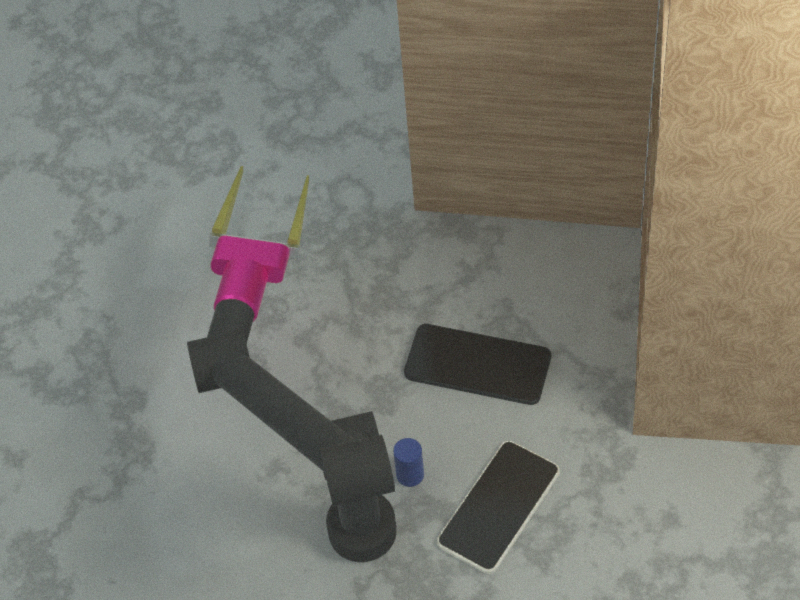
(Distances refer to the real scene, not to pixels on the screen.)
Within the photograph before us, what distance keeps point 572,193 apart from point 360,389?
33.8 centimetres

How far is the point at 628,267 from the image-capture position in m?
2.189

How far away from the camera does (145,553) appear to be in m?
2.016

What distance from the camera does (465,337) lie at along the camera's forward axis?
2.138m

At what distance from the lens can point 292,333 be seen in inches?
85.21

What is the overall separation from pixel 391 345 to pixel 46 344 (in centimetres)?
40.0

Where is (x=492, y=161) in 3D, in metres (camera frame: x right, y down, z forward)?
(0.106, -0.158, 2.152)

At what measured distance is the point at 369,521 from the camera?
1.954 metres

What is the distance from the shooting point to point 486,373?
2109mm

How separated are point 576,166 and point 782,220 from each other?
0.453 m

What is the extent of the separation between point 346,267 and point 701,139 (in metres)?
0.671

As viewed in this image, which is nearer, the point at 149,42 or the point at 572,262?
the point at 572,262

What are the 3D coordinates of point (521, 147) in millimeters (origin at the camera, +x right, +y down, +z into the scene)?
(137, -172, 2123)

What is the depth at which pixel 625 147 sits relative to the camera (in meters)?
2.097

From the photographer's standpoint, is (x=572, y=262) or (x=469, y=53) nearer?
(x=469, y=53)

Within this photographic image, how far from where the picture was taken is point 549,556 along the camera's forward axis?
1986 mm

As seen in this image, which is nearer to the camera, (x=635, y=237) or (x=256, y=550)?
(x=256, y=550)
